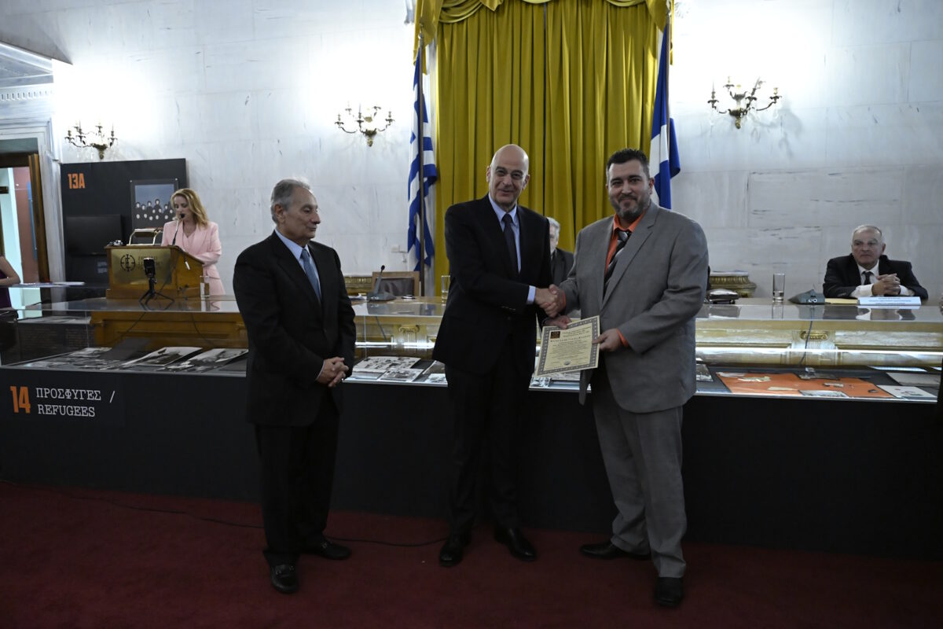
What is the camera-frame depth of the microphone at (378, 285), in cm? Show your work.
Edges: (381, 265), (381, 301)
Real size across the line of sight ≈ 23.4 cm
Size in pixels = 301 - 265 = 36 px
Focal length ≈ 630 px
Depth = focal length × real size / size in pixels = 630 × 23.4 / 36 = 409.5 cm
